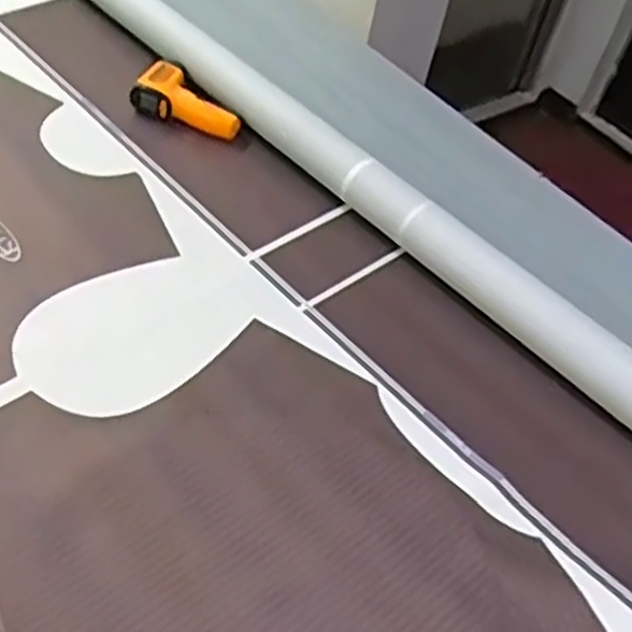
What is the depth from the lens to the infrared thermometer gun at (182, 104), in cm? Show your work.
Edges: (146, 69), (232, 141)
True span across the view ≈ 13.9 cm
Apparent span = sqrt((232 - 146)^2 + (141 - 69)^2) = 112 px
Focal length ≈ 800 px
Depth = focal length * true span / apparent span = 800 * 13.9 / 112 = 99.3 cm
